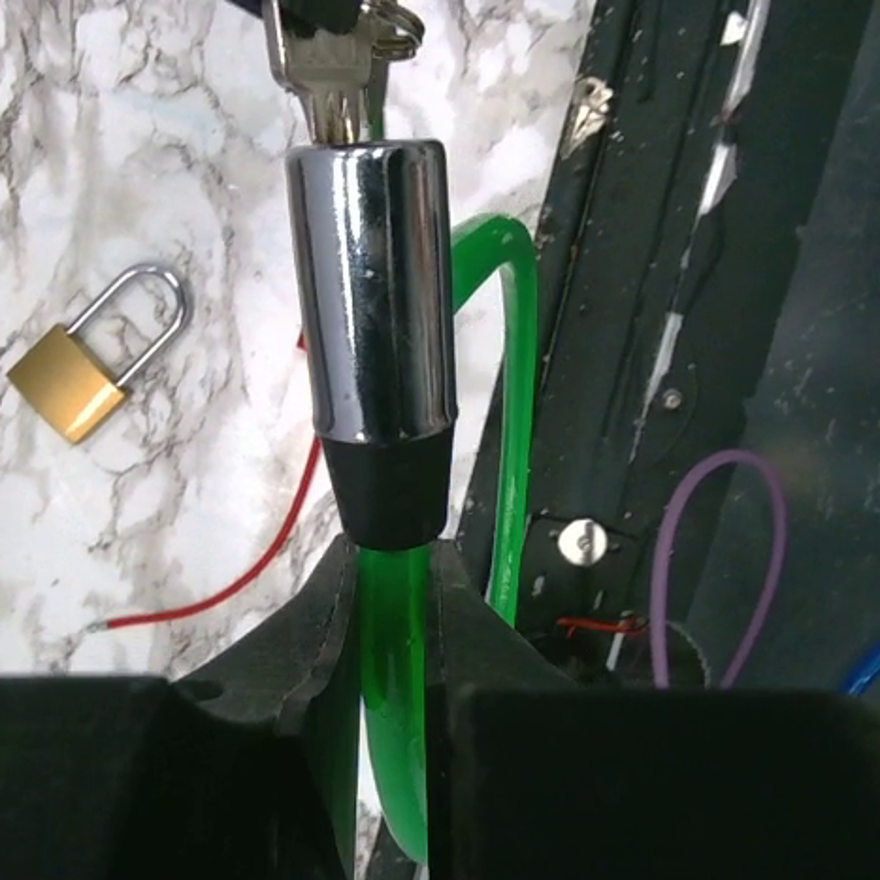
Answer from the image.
Tell me if the brass padlock would slide into a 6cm opening without touching the sides.
Yes

real length of the brass padlock in centimeters? Roughly is fine.
11cm

